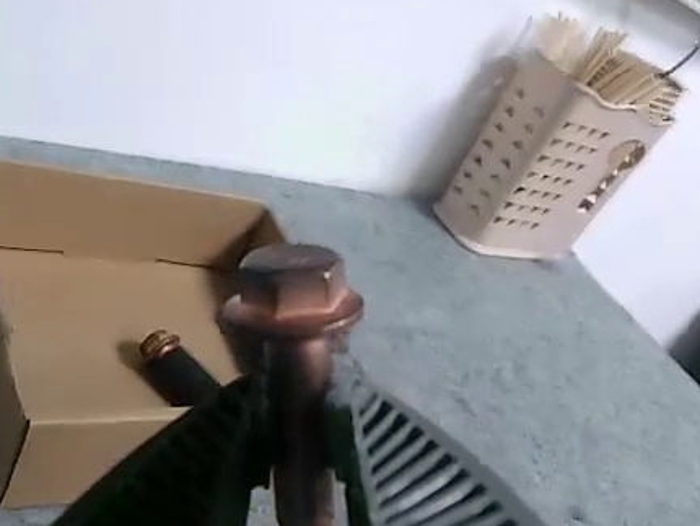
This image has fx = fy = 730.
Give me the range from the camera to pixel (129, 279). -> Seen from the camera, pixel (129, 279) lies at a depth of 0.38 meters.
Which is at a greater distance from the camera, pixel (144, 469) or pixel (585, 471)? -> Comparing how far pixel (144, 469) and pixel (585, 471) are from the camera, the farther is pixel (585, 471).
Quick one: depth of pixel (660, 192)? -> Seen from the camera, pixel (660, 192) lies at a depth of 0.83 meters.
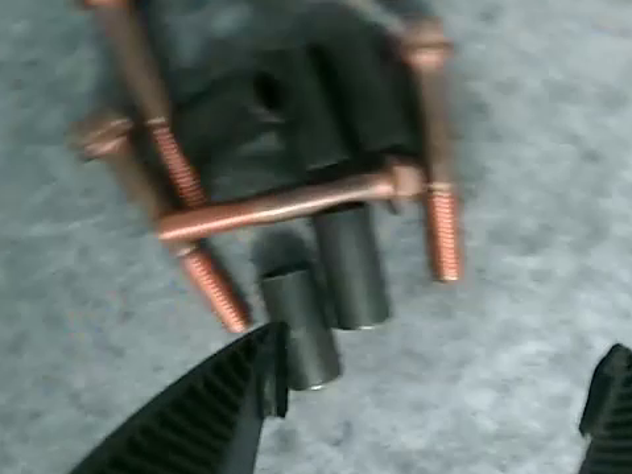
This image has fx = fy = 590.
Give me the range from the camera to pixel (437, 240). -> Seen from the camera, pixel (437, 240) lies at a depth of 0.17 meters.
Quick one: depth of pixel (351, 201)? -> Seen from the camera, pixel (351, 201) lies at a depth of 0.17 meters.
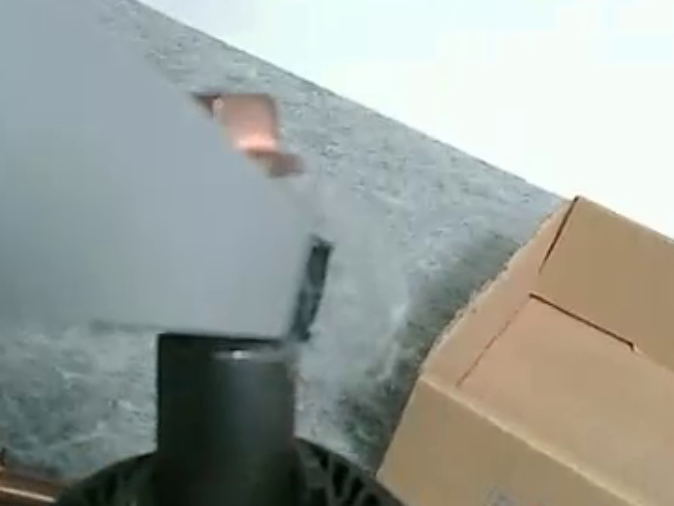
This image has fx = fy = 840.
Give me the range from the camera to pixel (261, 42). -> Seen from the camera, pixel (261, 42) lies at a depth of 0.51 meters.
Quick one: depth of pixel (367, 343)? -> Seen from the camera, pixel (367, 343) lies at a depth of 0.32 meters.
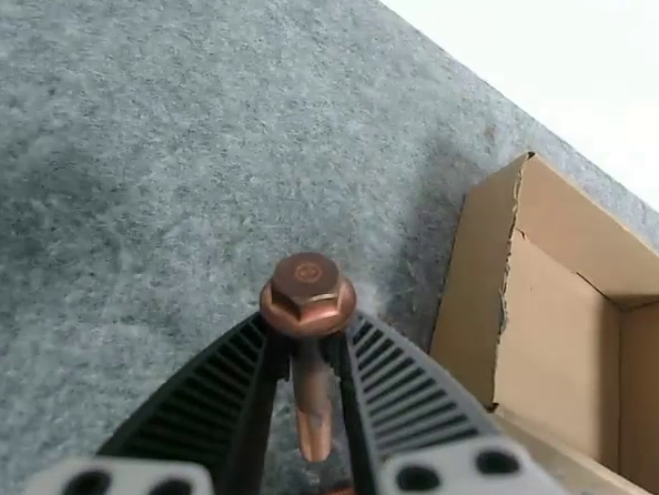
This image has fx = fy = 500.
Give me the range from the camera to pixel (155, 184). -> Seen from the camera, pixel (155, 184) lies at a depth of 0.21 meters.
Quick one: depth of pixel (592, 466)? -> Seen from the camera, pixel (592, 466) lies at a depth of 0.22 meters.
